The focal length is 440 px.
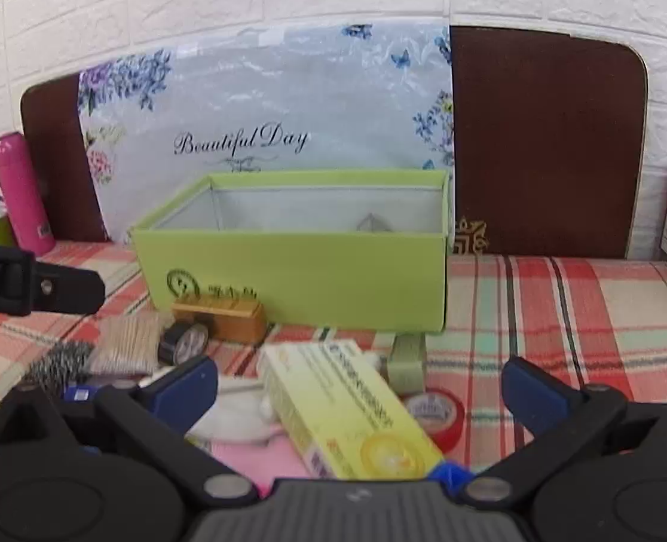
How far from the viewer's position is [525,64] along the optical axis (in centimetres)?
37.2

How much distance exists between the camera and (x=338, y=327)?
0.370m

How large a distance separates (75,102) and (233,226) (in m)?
0.301

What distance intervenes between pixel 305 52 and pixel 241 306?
0.264 meters

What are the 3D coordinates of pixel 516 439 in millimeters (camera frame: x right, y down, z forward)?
(113, 108, 249)

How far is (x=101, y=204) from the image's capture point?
572mm

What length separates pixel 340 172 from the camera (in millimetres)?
461

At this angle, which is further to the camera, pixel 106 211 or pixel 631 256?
pixel 106 211

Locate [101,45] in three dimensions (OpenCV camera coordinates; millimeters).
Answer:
(-321, -300, 488)

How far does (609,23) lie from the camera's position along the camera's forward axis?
342 mm

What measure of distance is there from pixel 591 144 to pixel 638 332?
20.0 centimetres

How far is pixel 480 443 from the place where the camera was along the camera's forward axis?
253mm

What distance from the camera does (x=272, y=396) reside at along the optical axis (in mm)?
244

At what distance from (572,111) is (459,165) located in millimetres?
134

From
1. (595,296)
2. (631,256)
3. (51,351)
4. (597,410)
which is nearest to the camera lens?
(597,410)

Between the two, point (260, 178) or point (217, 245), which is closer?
point (217, 245)

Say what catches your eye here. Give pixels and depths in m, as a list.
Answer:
- yellow carton (349, 414): 0.230 m
- red tape roll (431, 410): 0.263 m

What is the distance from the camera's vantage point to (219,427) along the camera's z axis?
248 mm
